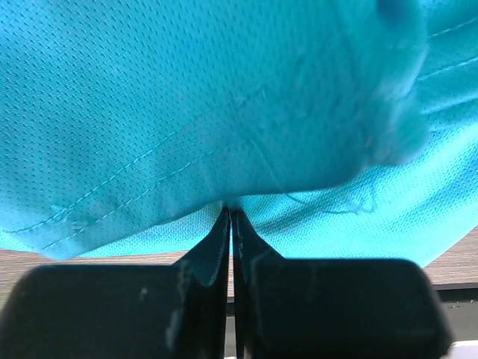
L/R offset from the jaws to the turquoise cloth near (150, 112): left 2.8 centimeters
